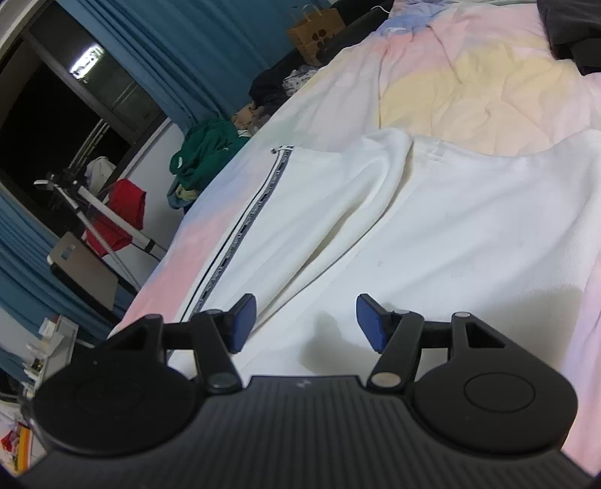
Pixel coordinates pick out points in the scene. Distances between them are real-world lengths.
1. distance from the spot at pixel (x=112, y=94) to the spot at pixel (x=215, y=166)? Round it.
About 105 cm
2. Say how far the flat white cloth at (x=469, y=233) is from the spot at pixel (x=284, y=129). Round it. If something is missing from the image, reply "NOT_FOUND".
About 45 cm
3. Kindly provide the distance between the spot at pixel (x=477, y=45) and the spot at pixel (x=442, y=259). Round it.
About 40 cm
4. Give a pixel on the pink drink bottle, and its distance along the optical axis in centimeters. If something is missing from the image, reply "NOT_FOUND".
NOT_FOUND
